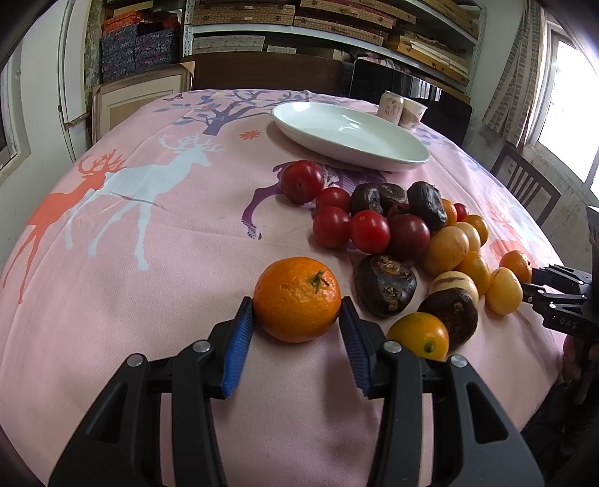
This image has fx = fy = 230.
Width across the small orange at x=298, y=299, please. I need it in cm.
=> 4.3
Give the depth of the small orange at x=298, y=299 relative to the camera. I need it in cm.
=> 10.1
